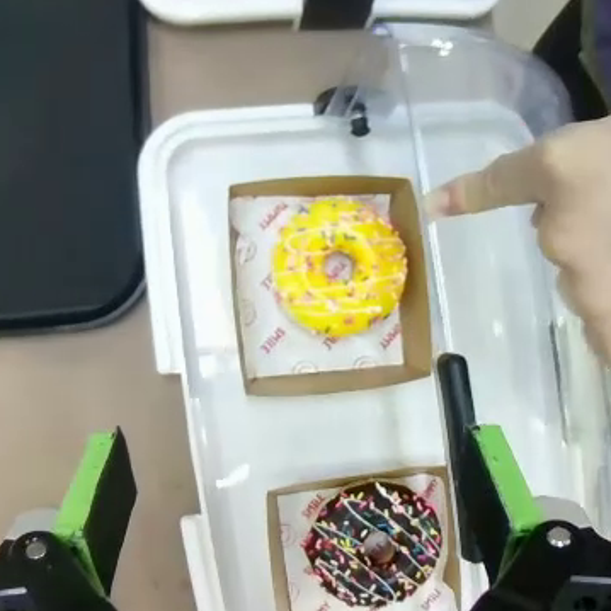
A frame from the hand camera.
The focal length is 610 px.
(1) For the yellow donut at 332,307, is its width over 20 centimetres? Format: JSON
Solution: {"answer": false}
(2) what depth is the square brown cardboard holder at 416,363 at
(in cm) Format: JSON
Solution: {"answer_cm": 42.5}
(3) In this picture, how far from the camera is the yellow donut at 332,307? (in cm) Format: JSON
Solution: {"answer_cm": 40.3}
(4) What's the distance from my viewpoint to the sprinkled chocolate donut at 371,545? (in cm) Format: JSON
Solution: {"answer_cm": 38.4}
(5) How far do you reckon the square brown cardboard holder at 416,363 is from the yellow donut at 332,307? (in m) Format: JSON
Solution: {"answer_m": 0.075}
